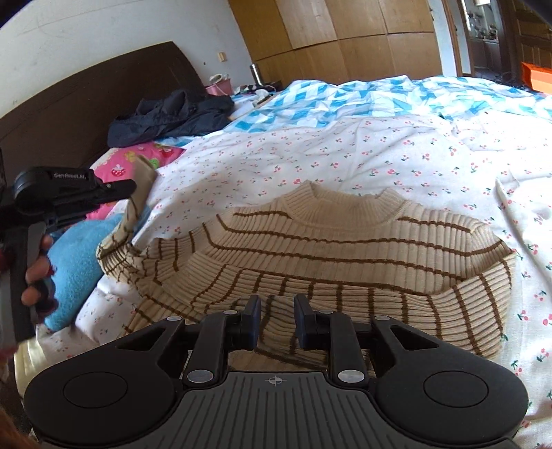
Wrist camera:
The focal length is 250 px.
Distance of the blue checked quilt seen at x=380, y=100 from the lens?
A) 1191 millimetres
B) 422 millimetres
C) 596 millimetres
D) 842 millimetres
C) 596 millimetres
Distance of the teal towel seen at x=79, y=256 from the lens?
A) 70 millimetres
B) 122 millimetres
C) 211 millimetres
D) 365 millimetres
D) 365 millimetres
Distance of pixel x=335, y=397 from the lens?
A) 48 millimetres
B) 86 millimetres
A) 48 millimetres
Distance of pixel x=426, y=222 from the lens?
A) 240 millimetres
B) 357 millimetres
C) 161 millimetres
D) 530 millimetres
A) 240 millimetres
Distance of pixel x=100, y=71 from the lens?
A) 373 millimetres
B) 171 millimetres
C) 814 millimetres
C) 814 millimetres
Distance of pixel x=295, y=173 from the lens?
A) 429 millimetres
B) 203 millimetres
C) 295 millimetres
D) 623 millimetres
A) 429 millimetres
